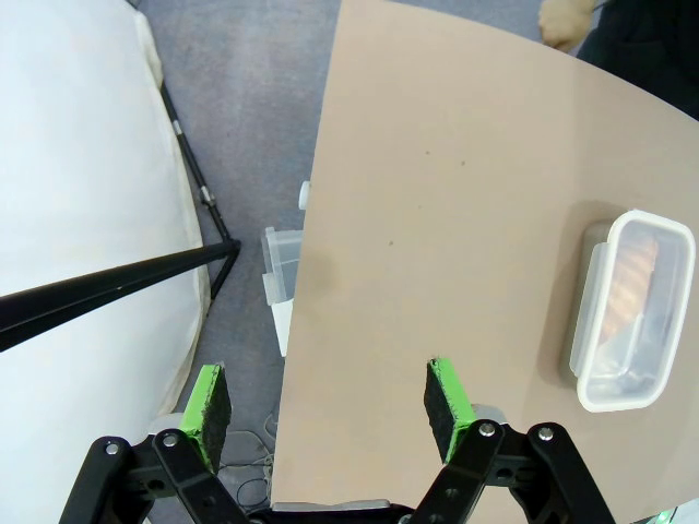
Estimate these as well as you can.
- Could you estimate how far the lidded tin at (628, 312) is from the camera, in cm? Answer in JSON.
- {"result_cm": 36.1}
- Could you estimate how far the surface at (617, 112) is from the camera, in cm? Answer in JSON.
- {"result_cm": 33.3}
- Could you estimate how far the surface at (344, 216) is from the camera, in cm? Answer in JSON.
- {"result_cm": 33.3}
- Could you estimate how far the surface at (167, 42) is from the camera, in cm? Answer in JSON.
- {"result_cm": 111.6}
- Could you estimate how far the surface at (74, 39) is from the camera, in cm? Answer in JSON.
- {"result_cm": 64.4}
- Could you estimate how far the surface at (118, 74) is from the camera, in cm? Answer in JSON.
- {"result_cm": 85.2}
